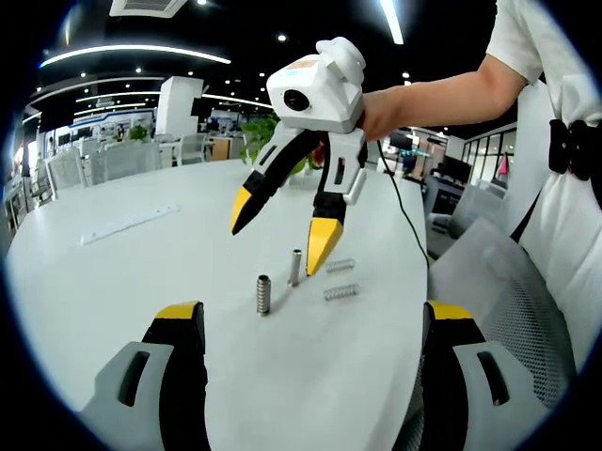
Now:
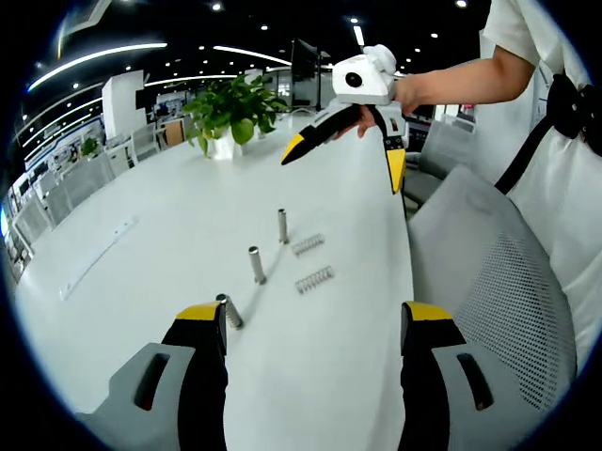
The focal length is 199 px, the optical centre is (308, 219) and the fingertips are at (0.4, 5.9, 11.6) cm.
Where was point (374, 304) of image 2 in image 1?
[392, 323]
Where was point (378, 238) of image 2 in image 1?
[401, 273]
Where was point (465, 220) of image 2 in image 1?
[479, 266]
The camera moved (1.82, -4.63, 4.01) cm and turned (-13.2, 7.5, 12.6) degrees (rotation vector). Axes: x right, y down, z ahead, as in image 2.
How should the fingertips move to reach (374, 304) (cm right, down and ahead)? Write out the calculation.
Same point in image 1: (392, 323)
Lens distortion: too large to triangulate
Estimated depth: about 22.2 cm
Right of the camera: about 8.3 cm
Down from the camera: about 10.6 cm
Offset = (right, down, depth) - fingertips = (8.3, 10.6, 22.2) - (0.4, 5.9, 11.6) = (7.9, 4.7, 10.6) cm
Between the fingers? no
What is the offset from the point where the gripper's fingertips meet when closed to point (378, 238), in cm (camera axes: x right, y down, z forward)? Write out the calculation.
Same point in image 1: (401, 273)
Lens distortion: too large to triangulate
Estimated depth: about 32.5 cm
Right of the camera: about 12.0 cm
Down from the camera: about 3.1 cm
Offset = (right, down, depth) - fingertips = (12.0, 3.1, 32.5) - (0.4, 5.9, 11.6) = (11.6, -2.8, 20.9) cm
Between the fingers? no
